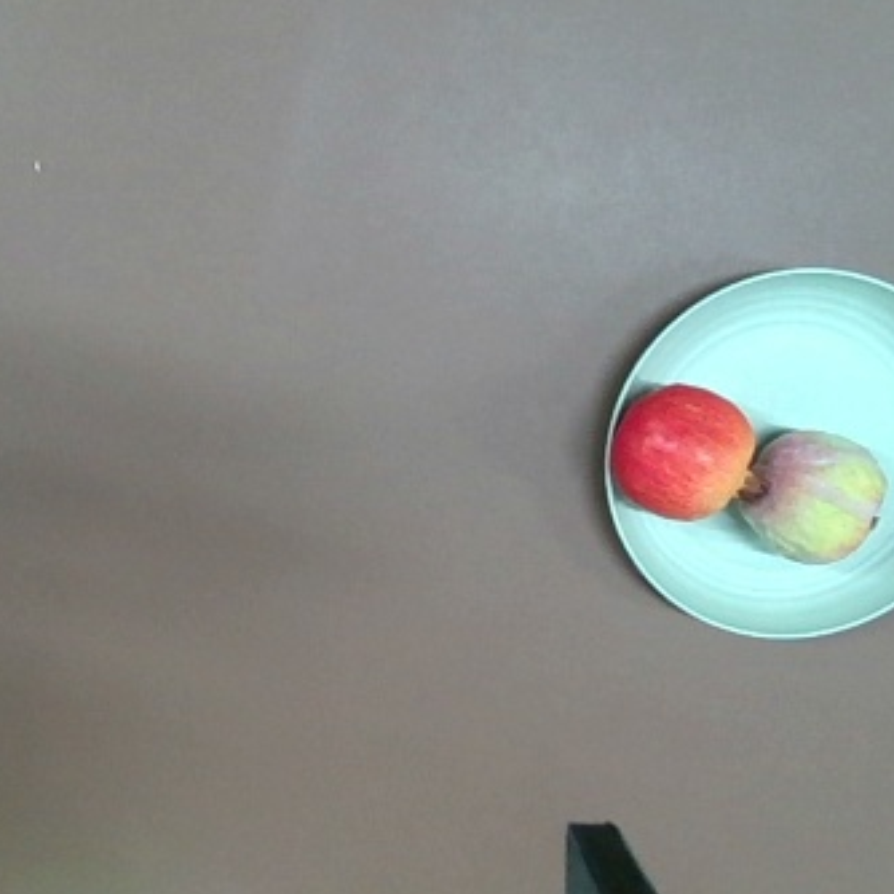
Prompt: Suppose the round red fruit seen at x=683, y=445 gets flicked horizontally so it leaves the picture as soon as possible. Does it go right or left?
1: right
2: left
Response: 1

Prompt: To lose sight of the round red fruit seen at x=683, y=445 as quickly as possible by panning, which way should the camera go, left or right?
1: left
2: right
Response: 1

